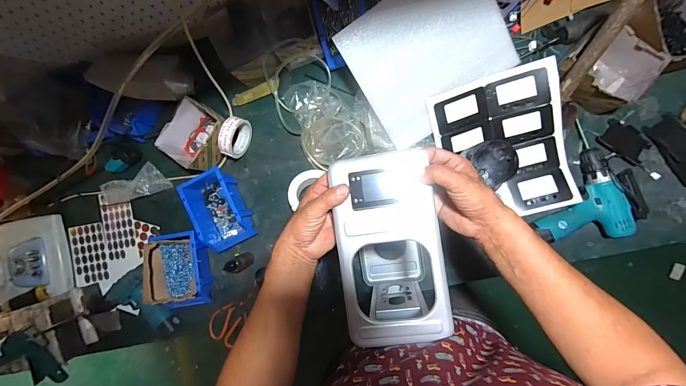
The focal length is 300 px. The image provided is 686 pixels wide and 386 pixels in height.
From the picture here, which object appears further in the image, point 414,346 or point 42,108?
point 42,108

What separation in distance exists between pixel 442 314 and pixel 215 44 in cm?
71.2

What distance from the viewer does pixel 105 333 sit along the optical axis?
780mm

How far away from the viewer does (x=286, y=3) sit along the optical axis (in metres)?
0.722

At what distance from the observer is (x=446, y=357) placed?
34.0 cm

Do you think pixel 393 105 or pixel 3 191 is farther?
pixel 3 191

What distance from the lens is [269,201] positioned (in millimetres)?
769

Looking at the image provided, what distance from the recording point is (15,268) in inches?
30.34

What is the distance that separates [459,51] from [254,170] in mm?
541

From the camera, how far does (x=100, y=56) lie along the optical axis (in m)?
0.724

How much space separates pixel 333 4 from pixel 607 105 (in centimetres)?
62.3

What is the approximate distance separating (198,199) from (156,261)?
0.175m

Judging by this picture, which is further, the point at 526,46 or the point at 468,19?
the point at 526,46

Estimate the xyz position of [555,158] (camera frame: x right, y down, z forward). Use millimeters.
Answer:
(459, -75, 652)

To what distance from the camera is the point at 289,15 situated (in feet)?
2.433

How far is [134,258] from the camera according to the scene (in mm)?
808

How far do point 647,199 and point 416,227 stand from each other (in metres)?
0.594

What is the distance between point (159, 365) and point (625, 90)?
211.7 centimetres

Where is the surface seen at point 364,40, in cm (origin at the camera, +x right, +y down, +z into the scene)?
(4.2, -29.5, 58.4)

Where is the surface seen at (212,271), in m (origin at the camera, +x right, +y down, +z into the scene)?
(-0.334, 0.201, 0.773)

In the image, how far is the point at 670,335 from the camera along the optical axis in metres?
1.277

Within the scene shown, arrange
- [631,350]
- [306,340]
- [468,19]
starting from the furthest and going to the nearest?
[306,340]
[468,19]
[631,350]

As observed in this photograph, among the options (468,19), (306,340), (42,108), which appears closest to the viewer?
(468,19)
